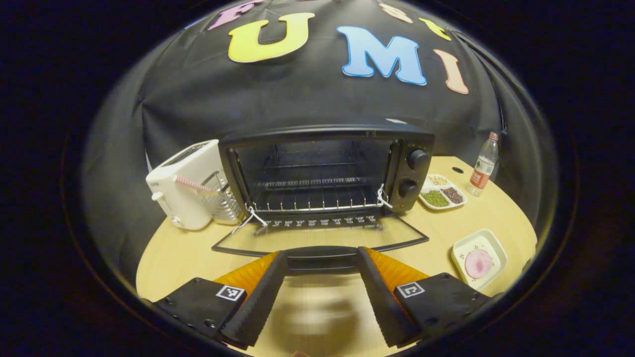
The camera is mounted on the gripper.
What distance is the white toaster located at (186, 183) from the camera at?
A) 23.0 cm B) 10.5 cm
A) 23.0 cm
Work out how far the black electric oven located at (322, 133) is from the camera's viewpoint.
A) 29.6 cm B) 19.8 cm C) 13.3 cm
B) 19.8 cm
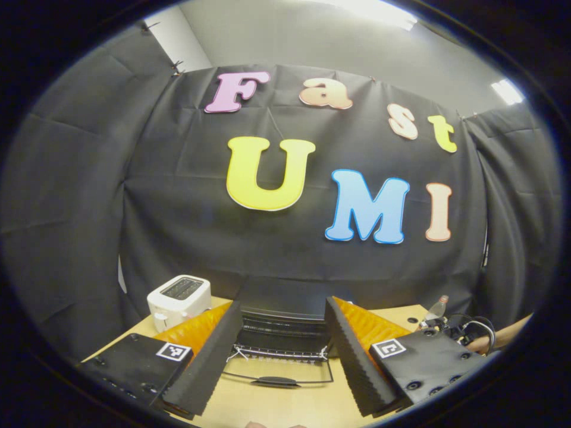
What distance is the white toaster located at (178, 295) from the camera at?
A) 43.0 cm B) 68.8 cm
A) 43.0 cm
Work out how far the electric oven located at (284, 299) is from the camera's viewpoint.
A) 45.8 cm B) 87.3 cm C) 24.1 cm D) 12.6 cm
A) 45.8 cm
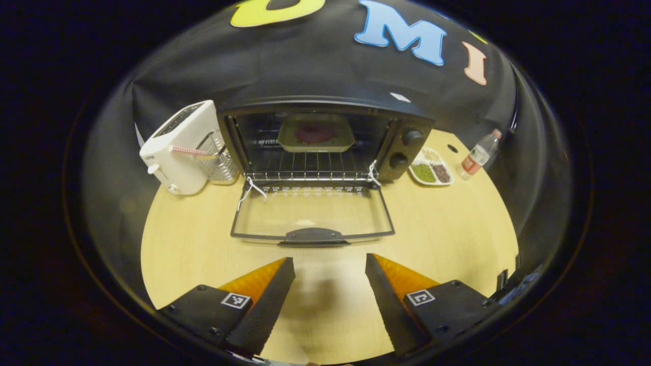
What distance is the oven located at (325, 147) from the camera at?
A) 52.7 cm B) 31.7 cm
B) 31.7 cm
Work out how far the surface at (213, 118) is from the camera's viewpoint.
A) 14.5 cm B) 3.1 cm C) 31.4 cm D) 6.7 cm
C) 31.4 cm
